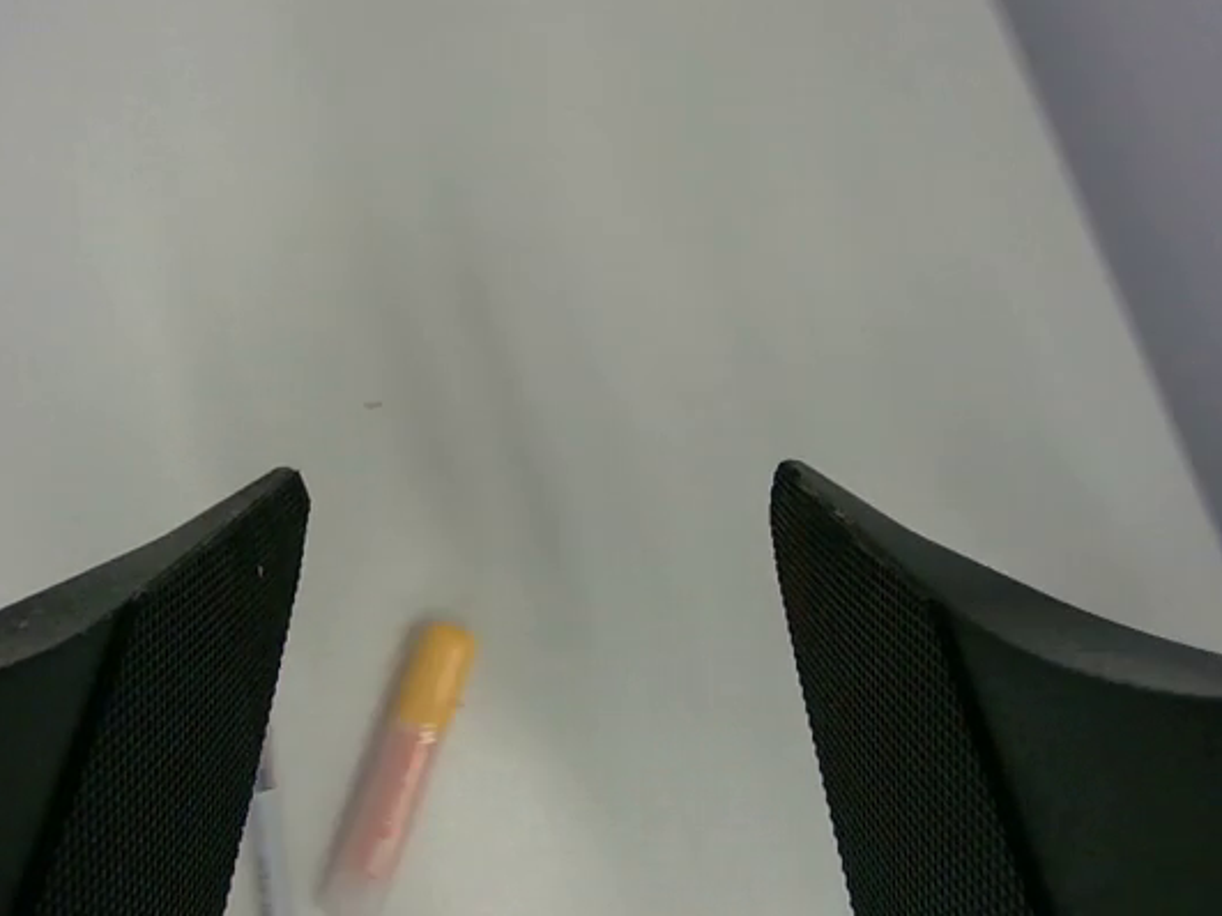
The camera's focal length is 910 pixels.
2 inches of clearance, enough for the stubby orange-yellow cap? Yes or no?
yes

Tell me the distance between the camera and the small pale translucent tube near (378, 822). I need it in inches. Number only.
14.1

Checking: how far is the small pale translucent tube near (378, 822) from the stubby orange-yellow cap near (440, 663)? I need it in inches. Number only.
2.5

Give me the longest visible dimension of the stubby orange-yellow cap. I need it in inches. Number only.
1.6

